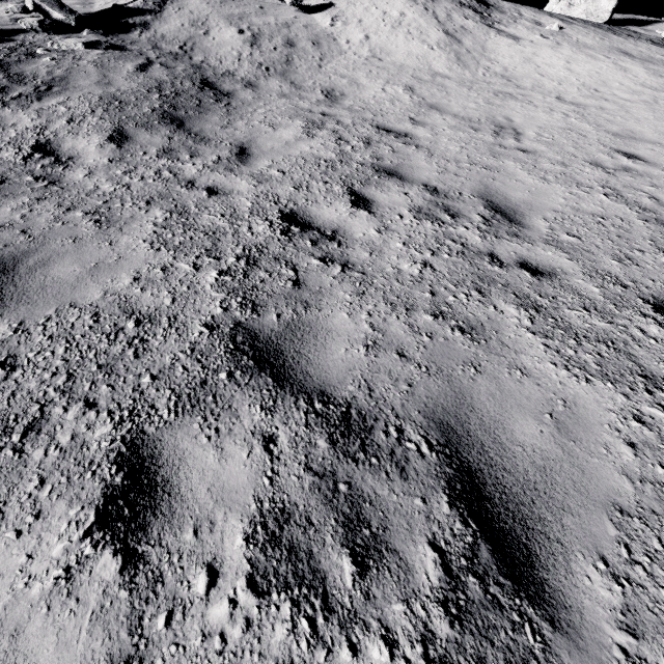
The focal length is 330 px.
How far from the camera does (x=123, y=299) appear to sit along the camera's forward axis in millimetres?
2893

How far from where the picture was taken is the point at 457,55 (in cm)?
1082

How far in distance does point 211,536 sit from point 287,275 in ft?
7.60

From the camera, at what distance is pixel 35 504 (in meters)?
1.71

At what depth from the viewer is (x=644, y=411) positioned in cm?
243

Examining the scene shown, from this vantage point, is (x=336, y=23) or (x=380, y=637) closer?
(x=380, y=637)

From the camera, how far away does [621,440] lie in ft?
7.39

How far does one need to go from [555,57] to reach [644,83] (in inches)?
114

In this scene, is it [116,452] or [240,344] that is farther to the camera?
[240,344]

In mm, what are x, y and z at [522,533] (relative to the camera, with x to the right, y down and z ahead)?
(1025, 1086, 1787)

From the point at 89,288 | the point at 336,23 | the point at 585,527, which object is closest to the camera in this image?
the point at 585,527

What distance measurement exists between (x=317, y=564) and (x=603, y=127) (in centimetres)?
1023

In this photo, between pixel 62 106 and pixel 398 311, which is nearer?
pixel 398 311

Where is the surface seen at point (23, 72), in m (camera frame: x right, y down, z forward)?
(-6.18, -5.20, 6.65)

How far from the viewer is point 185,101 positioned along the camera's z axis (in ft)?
22.3

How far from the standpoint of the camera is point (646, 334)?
9.97ft

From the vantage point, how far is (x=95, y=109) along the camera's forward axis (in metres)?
5.84

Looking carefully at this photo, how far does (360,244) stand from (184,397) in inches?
101

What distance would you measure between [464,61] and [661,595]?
13.7m

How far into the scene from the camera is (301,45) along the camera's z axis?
33.3ft

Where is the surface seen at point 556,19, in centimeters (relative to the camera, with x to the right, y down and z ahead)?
(958, -1334, 1416)

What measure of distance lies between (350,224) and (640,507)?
360 centimetres

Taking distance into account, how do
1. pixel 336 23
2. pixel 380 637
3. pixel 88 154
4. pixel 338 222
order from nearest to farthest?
pixel 380 637
pixel 338 222
pixel 88 154
pixel 336 23
